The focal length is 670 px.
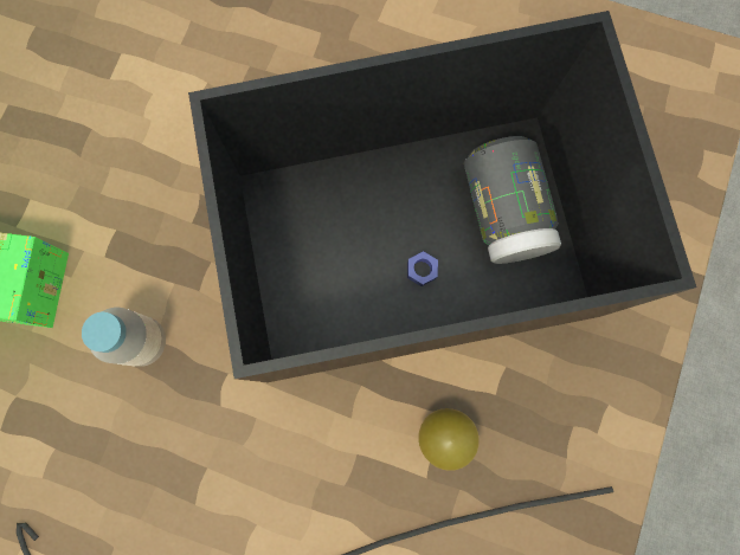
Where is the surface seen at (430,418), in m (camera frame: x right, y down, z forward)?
(0.049, 0.115, 0.554)

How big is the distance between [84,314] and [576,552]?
1.545 feet

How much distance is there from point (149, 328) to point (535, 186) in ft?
1.120

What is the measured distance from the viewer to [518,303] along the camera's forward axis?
1.978 feet

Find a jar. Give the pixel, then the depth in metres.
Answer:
[512,199], 0.553 metres

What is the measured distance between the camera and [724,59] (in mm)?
650

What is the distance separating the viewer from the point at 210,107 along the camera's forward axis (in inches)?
18.34

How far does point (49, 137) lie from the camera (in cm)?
62.2

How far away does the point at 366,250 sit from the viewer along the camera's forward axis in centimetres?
60.8

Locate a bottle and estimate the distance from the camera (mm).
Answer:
(123, 337), 504 mm

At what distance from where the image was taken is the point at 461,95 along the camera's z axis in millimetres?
542

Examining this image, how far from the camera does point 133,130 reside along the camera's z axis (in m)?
0.625

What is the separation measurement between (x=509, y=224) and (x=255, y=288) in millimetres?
219

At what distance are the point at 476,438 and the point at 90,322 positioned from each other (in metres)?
0.316

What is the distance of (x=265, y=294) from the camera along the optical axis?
59.9cm

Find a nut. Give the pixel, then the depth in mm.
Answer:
(428, 260), 596 mm

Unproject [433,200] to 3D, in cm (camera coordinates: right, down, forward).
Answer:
(5.9, -7.1, 61.7)
